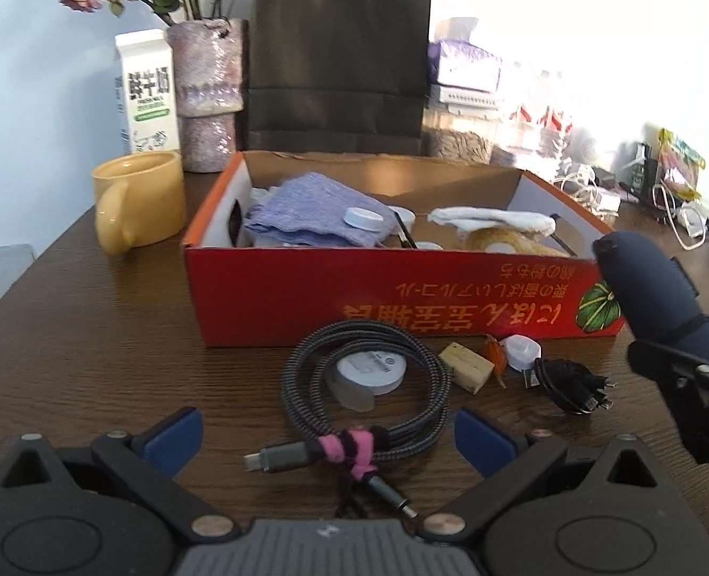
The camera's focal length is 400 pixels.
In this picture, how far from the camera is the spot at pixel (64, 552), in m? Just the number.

0.038

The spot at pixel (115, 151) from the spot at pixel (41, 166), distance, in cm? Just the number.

19.3

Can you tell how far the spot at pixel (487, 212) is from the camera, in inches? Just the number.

10.5

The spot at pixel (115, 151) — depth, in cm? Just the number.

61.0

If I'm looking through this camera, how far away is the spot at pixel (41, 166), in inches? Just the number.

23.4

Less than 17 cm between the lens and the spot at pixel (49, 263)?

No

